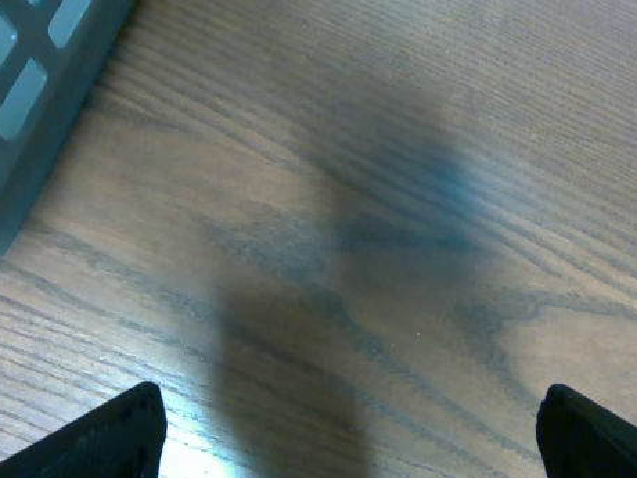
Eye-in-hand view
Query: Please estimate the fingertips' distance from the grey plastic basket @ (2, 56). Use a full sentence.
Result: Distance from the claw tips to the grey plastic basket @ (2, 56) is estimated at 141 millimeters.
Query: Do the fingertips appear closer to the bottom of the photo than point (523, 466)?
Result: No.
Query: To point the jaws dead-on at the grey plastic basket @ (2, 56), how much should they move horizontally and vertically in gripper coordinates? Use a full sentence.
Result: To center the grey plastic basket @ (2, 56) on the tool axis, the gripper moves 101 millimeters to the left and 66 millimeters up.
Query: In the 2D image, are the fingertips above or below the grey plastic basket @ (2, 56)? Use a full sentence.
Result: In the 2D image, the fingertips are below the grey plastic basket @ (2, 56).
